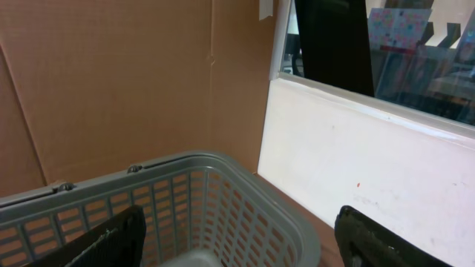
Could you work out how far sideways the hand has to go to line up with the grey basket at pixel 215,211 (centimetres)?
Measured sideways from the fingers, the position of the grey basket at pixel 215,211 is 4.8 cm to the left.

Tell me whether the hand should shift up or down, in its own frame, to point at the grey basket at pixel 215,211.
To aim directly at the grey basket at pixel 215,211, the end effector must shift, in its own frame, down.

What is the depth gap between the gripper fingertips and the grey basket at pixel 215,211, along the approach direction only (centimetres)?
Moving straight along its axis, the tool tip reaches the level of the grey basket at pixel 215,211 after 30.2 cm.

